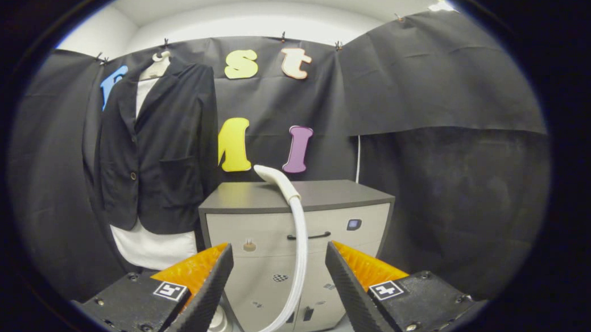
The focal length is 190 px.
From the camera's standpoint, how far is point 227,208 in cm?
36.9

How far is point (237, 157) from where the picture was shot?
895 millimetres

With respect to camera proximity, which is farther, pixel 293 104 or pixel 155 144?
pixel 293 104

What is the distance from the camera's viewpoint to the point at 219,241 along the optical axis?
14.70 inches

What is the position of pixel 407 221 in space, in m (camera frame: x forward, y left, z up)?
(0.705, -0.518, -0.277)

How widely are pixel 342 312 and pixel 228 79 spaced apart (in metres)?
1.393

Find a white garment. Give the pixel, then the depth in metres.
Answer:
(154,247), 0.368 metres

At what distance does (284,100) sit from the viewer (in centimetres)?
95.3

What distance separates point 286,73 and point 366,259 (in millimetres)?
1081

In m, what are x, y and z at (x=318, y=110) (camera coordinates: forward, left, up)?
(1.025, -0.137, 0.370)

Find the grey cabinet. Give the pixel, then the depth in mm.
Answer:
(265, 250), 396 mm

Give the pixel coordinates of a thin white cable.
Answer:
(358,159)

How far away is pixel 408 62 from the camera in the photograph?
56.3 centimetres

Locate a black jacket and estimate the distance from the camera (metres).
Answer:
(158,148), 0.401 metres

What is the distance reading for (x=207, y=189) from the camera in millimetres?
498

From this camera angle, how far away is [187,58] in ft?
2.589

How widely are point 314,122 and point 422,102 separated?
0.610 meters

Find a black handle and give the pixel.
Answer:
(308, 235)

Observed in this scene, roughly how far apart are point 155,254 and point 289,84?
1068mm

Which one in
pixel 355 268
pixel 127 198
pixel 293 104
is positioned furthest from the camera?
pixel 293 104

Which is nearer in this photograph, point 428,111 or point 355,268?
point 355,268

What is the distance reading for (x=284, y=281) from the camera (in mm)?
410

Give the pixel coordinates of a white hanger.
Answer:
(158, 62)
